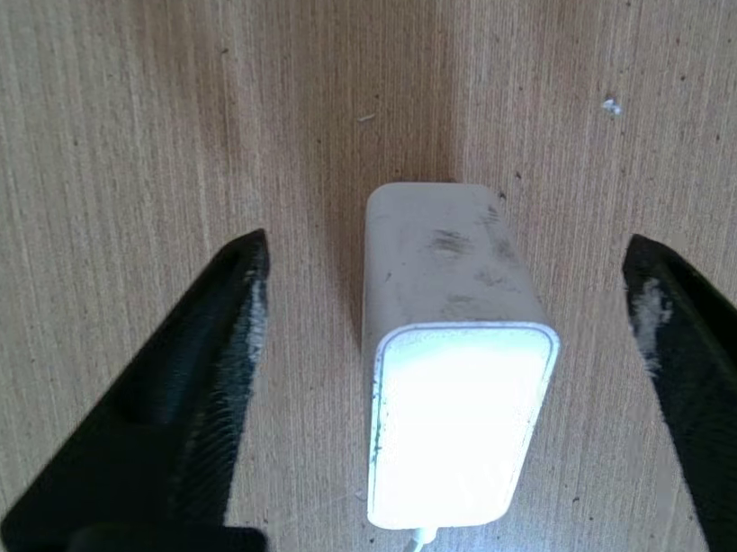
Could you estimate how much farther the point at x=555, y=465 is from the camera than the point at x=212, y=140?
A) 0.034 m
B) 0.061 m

A

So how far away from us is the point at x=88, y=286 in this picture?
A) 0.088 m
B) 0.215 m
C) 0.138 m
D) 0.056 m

C

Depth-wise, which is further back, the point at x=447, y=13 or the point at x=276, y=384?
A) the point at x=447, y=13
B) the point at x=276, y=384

B

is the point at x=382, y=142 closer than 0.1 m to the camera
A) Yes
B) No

B

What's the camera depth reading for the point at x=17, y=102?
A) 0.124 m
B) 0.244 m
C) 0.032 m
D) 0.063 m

A

